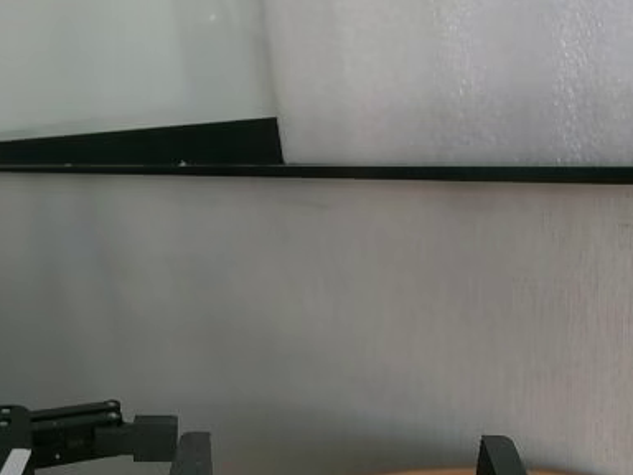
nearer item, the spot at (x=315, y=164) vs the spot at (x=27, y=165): The spot at (x=315, y=164).
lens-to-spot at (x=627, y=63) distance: 0.400 meters.
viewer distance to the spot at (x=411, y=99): 0.517 meters.
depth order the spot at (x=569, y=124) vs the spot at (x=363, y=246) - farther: The spot at (x=363, y=246).
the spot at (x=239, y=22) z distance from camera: 0.654 meters.
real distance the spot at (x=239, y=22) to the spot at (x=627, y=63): 0.381 meters.
